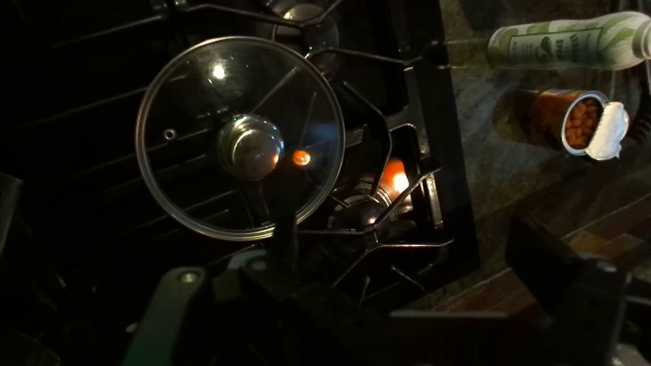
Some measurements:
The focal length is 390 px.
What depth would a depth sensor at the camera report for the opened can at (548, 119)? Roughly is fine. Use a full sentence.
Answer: As far as I can tell, the opened can at (548, 119) is 54 cm from the camera.
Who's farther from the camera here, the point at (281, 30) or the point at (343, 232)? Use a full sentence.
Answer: Comparing the point at (343, 232) and the point at (281, 30), the more distant object is the point at (343, 232).
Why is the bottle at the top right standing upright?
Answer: The bottle isn't standing upright in the picture; it appears sideways, with its length running across the image.
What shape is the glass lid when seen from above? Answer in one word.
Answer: Round
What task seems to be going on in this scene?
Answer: Someone or a robot seems to be preparing to cook food on a stove.
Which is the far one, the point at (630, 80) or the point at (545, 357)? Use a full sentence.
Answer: Ranking the point at (630, 80) and the point at (545, 357) by depth, the farther comes out as the point at (630, 80).
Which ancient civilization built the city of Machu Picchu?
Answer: The Inca civilization built Machu Picchu in the 15th century.
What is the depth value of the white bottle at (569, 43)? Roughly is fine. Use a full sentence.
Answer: The distance between the lens and the white bottle at (569, 43) is 41 cm.
